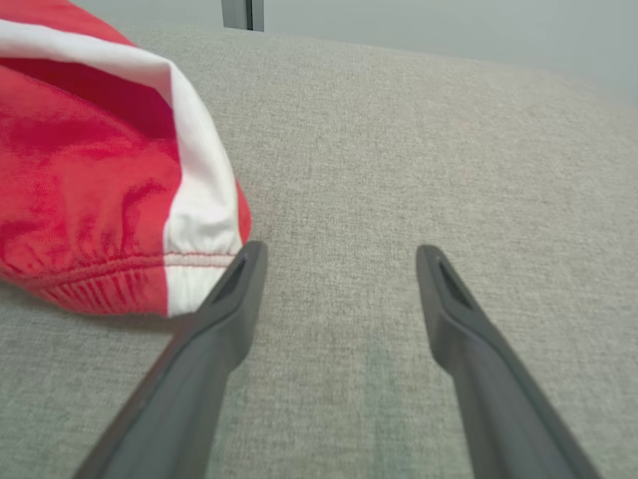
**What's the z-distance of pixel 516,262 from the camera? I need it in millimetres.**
161 mm

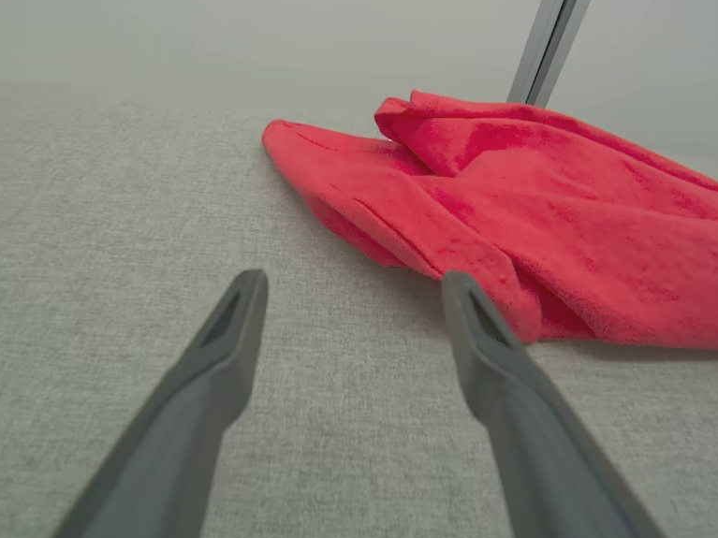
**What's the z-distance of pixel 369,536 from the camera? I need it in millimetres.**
134 mm

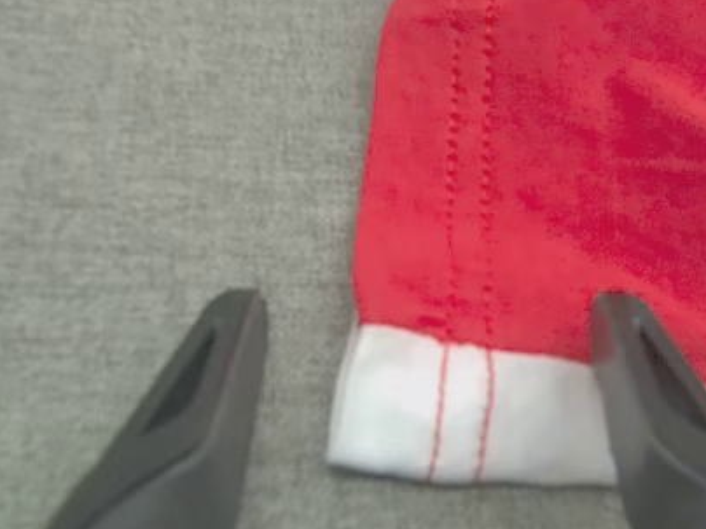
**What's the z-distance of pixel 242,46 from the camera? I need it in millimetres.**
142 mm

